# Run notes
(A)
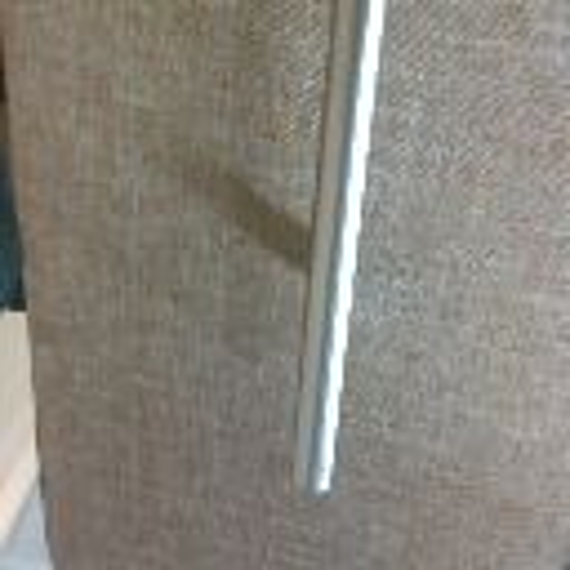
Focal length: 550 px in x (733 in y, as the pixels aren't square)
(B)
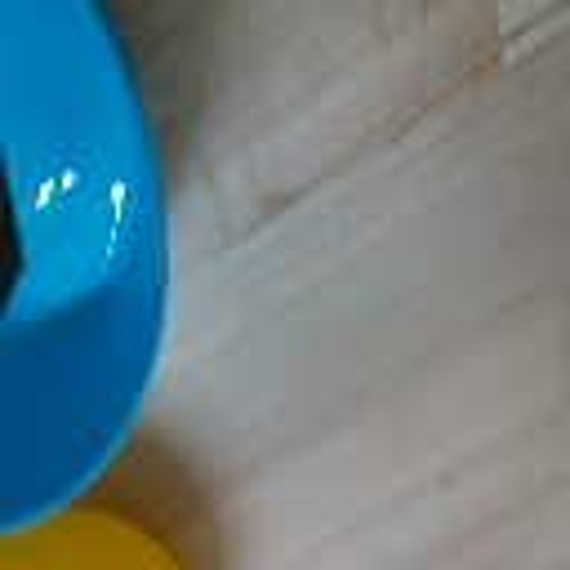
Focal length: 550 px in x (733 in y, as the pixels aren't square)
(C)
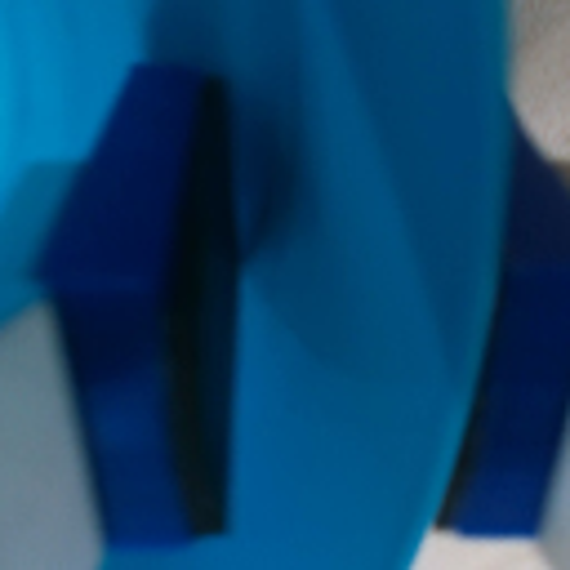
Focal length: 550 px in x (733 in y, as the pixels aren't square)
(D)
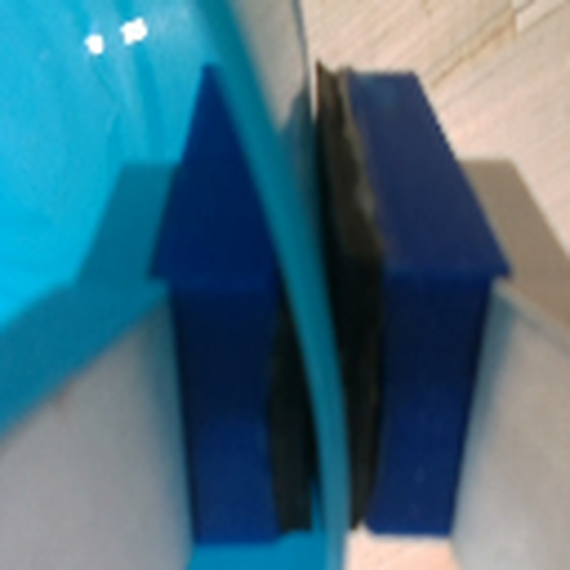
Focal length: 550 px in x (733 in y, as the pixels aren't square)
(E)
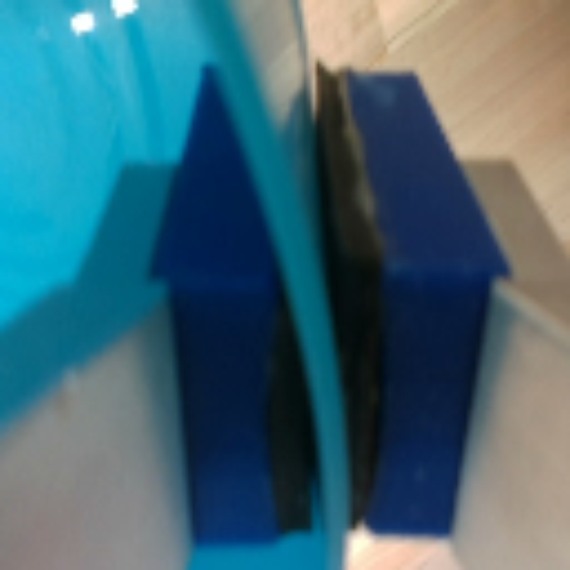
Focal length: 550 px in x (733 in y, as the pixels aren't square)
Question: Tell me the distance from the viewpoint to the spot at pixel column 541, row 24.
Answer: It's roughly 452 mm from the lens.

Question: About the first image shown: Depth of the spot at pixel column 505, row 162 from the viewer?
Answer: Its depth is about 143 mm.

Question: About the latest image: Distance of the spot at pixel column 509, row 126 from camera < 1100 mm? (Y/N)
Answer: Y.

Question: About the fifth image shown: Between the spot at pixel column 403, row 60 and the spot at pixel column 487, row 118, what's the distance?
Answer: They're about 82 mm apart.

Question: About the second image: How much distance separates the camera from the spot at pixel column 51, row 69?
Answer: Approximately 155 mm.

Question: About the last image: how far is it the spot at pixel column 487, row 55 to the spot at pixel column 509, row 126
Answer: roughly 49 mm

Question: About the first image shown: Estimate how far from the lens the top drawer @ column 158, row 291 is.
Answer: Estimated at 166 mm.

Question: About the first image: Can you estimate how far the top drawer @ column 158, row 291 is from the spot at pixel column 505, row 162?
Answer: Around 101 mm.

